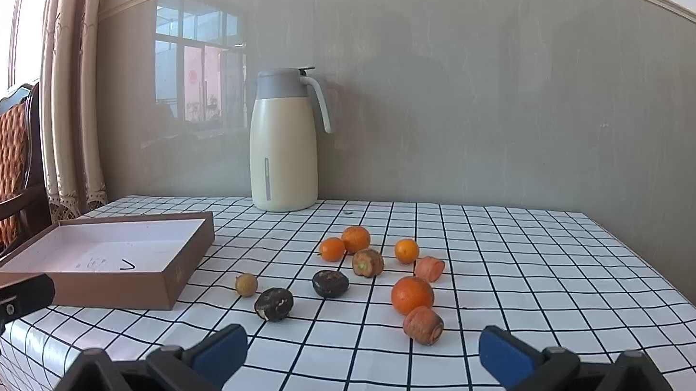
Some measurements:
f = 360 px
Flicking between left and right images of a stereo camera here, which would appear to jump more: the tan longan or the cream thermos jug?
the tan longan

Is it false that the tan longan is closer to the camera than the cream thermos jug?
no

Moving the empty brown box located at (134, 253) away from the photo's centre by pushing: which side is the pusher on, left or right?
right

